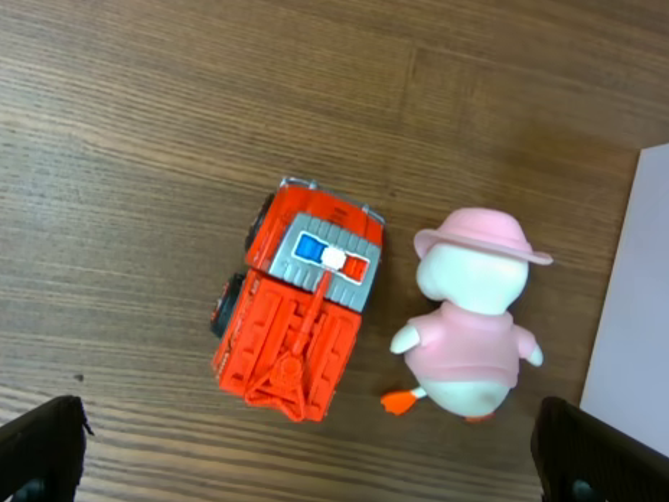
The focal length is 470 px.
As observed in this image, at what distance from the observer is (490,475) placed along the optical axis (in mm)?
272

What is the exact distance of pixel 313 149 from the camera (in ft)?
0.821

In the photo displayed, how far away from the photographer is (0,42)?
0.217 metres

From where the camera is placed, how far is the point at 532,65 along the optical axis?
279 millimetres

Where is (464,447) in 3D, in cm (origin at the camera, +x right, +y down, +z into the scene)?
(7.4, 11.2, 26.9)

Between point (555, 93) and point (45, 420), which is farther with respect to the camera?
point (555, 93)

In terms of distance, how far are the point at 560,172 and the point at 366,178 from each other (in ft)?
0.389

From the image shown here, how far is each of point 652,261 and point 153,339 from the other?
0.271 m

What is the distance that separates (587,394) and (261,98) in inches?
9.89

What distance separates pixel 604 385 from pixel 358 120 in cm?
20.4

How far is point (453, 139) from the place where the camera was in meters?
0.267

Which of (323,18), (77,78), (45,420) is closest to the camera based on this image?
(45,420)

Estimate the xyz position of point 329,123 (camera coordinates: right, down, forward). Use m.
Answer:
(-0.003, -0.069, 0.252)

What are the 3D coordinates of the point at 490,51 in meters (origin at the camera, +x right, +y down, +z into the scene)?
(0.089, -0.115, 0.273)

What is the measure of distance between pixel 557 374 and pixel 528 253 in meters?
0.100

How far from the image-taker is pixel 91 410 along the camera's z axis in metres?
0.226

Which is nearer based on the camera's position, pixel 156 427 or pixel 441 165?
pixel 156 427

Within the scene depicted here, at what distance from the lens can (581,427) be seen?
3.20 inches

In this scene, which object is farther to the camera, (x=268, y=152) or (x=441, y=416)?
(x=441, y=416)

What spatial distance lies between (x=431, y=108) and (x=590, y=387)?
0.186 metres

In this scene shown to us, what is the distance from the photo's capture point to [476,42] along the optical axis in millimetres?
271

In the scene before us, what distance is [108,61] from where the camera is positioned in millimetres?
228

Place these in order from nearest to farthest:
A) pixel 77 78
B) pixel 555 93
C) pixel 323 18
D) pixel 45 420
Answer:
1. pixel 45 420
2. pixel 77 78
3. pixel 323 18
4. pixel 555 93
